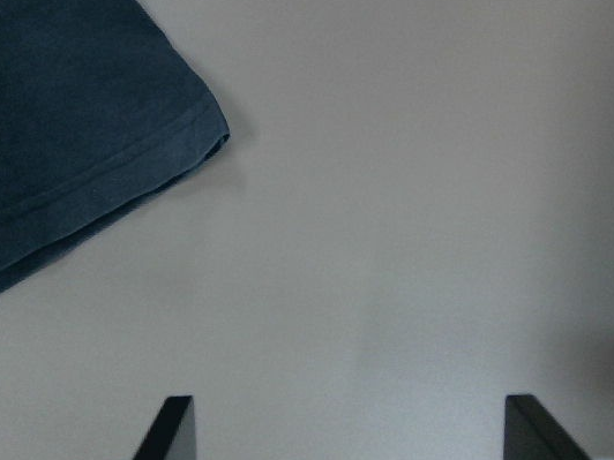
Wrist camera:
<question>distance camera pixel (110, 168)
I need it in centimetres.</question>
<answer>Roughly 27.2 cm.</answer>
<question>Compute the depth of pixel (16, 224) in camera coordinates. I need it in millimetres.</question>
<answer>Roughly 259 mm.</answer>
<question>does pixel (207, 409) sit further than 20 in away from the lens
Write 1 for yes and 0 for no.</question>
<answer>0</answer>
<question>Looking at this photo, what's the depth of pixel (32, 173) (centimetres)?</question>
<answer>It's roughly 26.5 cm from the lens.</answer>
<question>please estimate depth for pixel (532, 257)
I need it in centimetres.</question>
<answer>Somewhere near 30.5 cm.</answer>
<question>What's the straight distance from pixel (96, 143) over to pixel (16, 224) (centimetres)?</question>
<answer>Approximately 5.5 cm.</answer>
